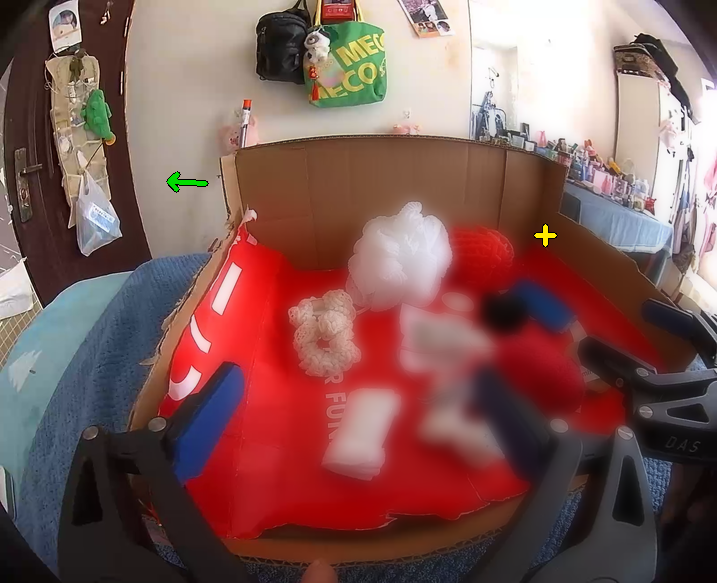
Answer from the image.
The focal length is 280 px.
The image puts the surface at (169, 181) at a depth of 108.2 centimetres.
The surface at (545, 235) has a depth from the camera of 28.4 centimetres.
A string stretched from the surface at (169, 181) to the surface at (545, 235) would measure 148.9 centimetres.
